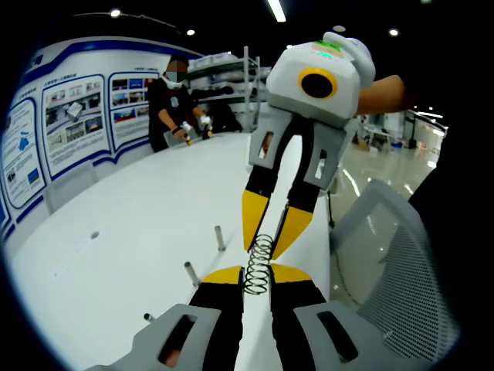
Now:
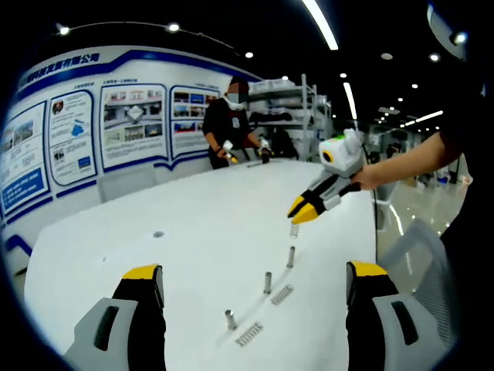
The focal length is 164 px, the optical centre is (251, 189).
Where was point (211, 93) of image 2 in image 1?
[150, 76]
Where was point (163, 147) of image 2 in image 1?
[104, 140]
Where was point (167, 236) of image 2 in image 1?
[102, 235]
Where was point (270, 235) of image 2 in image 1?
[201, 215]
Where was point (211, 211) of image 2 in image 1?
[144, 198]
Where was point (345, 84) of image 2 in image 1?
hidden
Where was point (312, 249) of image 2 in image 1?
hidden
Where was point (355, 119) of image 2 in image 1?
hidden
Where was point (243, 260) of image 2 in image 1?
[171, 249]
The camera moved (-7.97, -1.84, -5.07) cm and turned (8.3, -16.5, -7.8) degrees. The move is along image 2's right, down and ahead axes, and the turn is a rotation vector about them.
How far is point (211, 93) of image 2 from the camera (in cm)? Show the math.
Same point in image 1: (150, 76)
Lens distortion: too large to triangulate
Estimated depth ~ 239.7 cm
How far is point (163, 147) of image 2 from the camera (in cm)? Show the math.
Same point in image 1: (104, 140)
Lens distortion: too large to triangulate
Estimated depth ~ 198.3 cm
